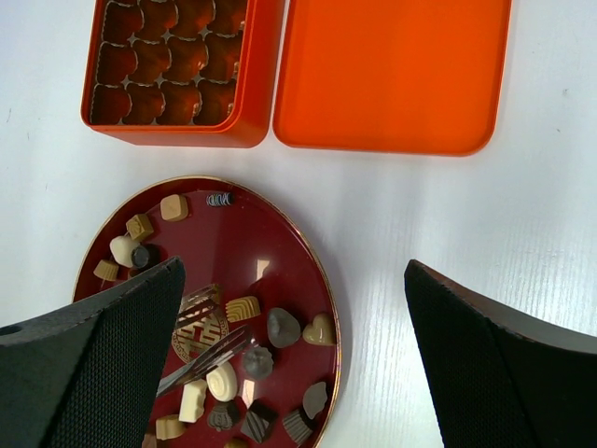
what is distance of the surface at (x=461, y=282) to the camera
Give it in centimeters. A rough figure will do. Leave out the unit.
28
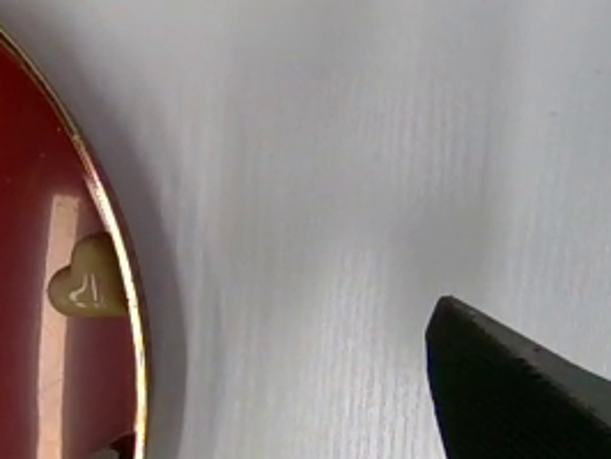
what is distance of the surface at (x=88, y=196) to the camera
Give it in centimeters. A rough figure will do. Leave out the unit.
28
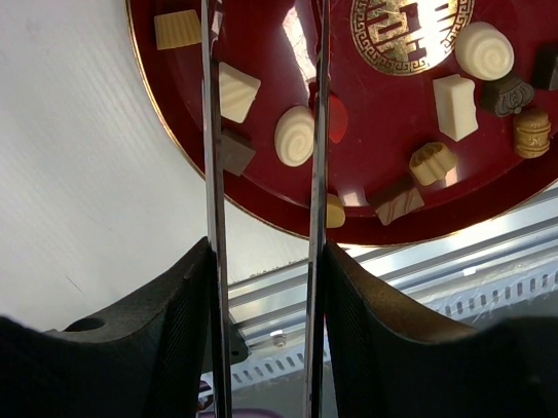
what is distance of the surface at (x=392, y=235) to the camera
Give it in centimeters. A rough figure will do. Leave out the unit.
29
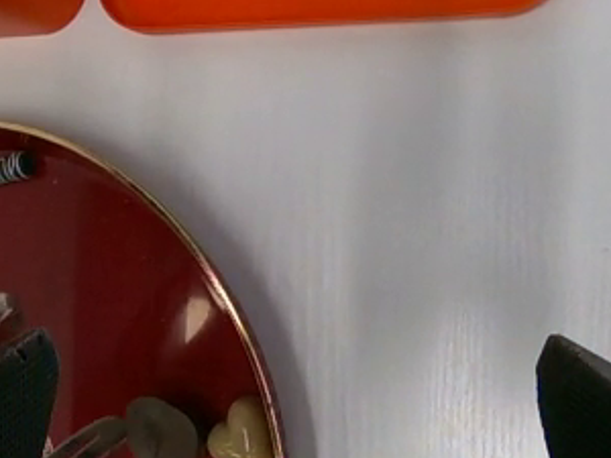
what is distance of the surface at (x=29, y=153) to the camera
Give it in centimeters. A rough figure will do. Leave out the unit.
34
